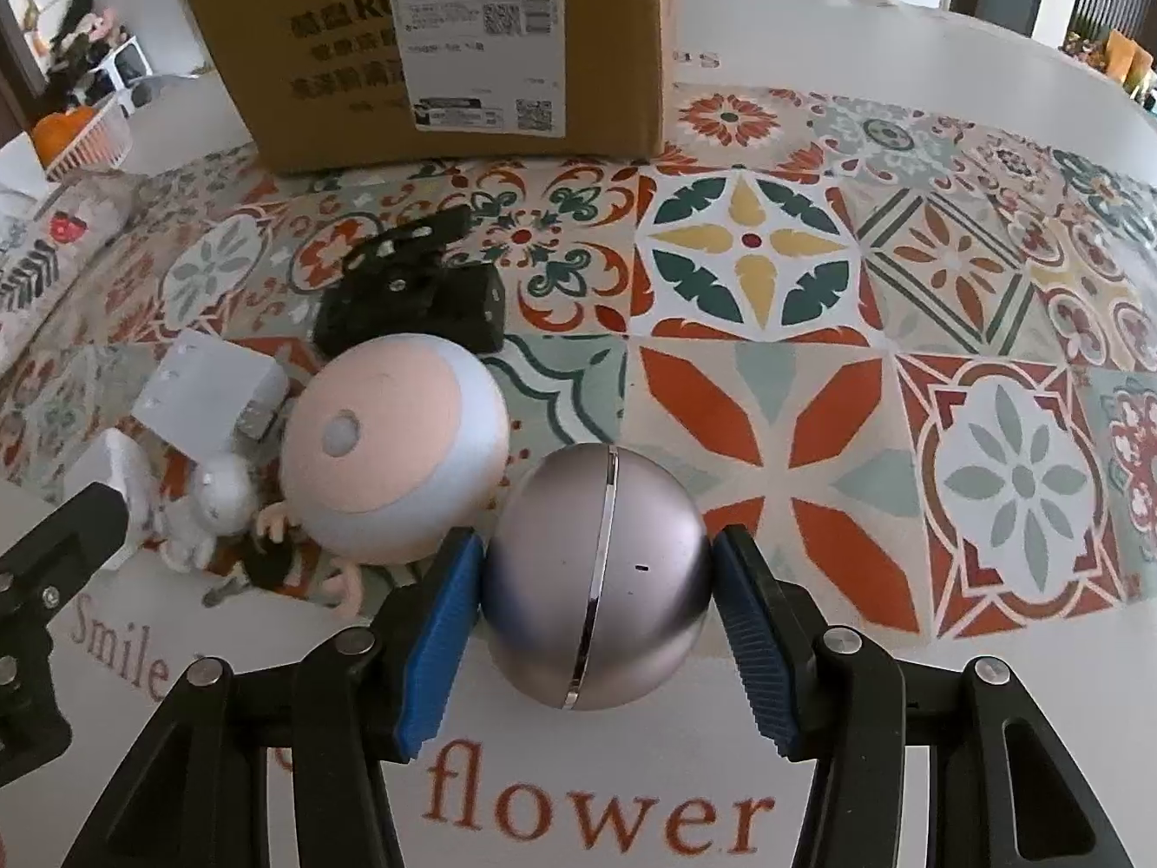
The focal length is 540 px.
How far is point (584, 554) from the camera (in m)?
0.106
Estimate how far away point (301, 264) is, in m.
0.220
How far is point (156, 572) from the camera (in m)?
0.146
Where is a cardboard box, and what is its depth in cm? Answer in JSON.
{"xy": [292, 4], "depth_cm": 16.2}
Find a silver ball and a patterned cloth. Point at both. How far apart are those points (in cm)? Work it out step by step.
Silver ball: pixel (595, 576), depth ≈ 10.4 cm
Patterned cloth: pixel (976, 380), depth ≈ 15.7 cm
Offset across the image ≈ 14.3 cm
Depth offset = 15.7 - 10.4 = 5.3 cm
Straight-line distance = √(offset across the image² + depth offset²) = √(14.3² + 5.3²) = 15.3 cm
